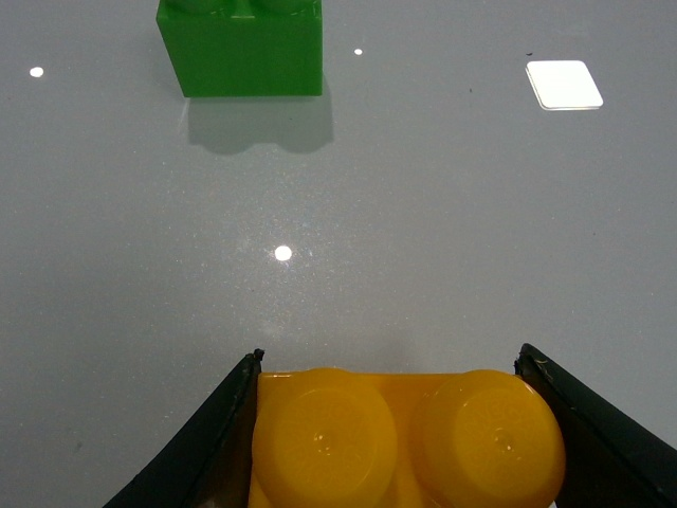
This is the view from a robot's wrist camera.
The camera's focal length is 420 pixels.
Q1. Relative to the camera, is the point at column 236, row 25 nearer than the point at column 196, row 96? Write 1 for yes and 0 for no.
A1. 1

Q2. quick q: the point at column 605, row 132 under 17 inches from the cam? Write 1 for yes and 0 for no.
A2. 1

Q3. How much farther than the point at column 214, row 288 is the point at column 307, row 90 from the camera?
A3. 1.6 inches

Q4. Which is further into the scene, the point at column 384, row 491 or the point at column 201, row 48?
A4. The point at column 201, row 48

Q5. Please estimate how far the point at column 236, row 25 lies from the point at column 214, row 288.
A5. 4.1 inches

